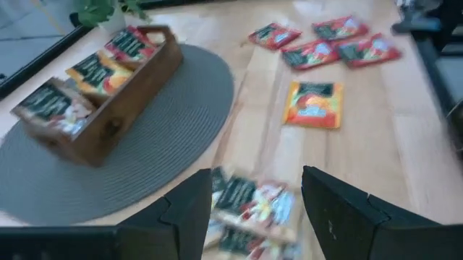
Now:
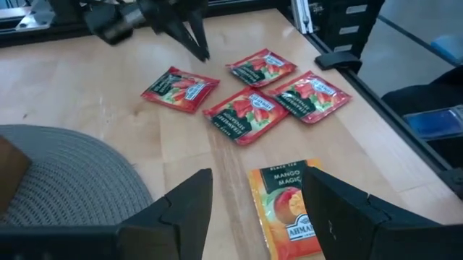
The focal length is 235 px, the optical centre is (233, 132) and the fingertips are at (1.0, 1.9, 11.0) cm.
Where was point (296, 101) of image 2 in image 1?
[350, 51]
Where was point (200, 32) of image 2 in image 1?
out of view
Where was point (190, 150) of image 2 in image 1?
[264, 68]
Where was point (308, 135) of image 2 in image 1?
[347, 73]
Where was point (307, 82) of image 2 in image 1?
[370, 40]
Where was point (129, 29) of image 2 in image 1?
out of view
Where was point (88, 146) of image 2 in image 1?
[212, 58]
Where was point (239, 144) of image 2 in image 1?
[294, 69]
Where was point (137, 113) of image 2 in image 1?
[242, 46]
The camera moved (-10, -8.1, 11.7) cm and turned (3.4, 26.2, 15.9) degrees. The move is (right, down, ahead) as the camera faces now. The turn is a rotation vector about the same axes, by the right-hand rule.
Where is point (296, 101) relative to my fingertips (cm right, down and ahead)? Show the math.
In image 1: (350, 51)
Lens distortion: small
Without the rotation = (350, 51) rotated by (-3.4, -26.2, -15.9) degrees = (213, 61)
Shift in x = 213 - 296 = -83 px
Pixels from centre = 213 - 233 = -20 px
Depth = (focal length * move right - pixels from centre * move ahead) / shift = (235 * (-10) - (-20) * 11.7) / (-83) = (-2350 - (-234)) / (-83) = -2116 / (-83) = 25.5 cm
Right of the camera = (x - centre x) * depth / focal length = (296 - 233) * 25.5 / 235 = 6.8 cm
Down from the camera = (y - centre y) * depth / focal length = (101 - 132) * 25.5 / 235 = -3.4 cm
From the fingertips = (right, down, depth) - fingertips = (6.8, -3.4, 25.5) - (1.0, 1.9, 11.0) = (5.8, -5.3, 14.5) cm
Would the fingertips close on that exact spot? no
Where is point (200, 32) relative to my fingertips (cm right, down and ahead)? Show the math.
In image 1: out of view, so can't triangulate
Depth by eye ≈ 26.1 cm
Right of the camera = (x - centre x) * depth / focal length = (200 - 233) * 26.1 / 235 = -3.7 cm
Down from the camera = (y - centre y) * depth / focal length = (32 - 132) * 26.1 / 235 = -11.1 cm
From the fingertips = (right, down, depth) - fingertips = (-3.7, -11.1, 26.1) - (1.0, 1.9, 11.0) = (-4.7, -13.0, 15.1) cm
Would the fingertips close on that exact spot? no
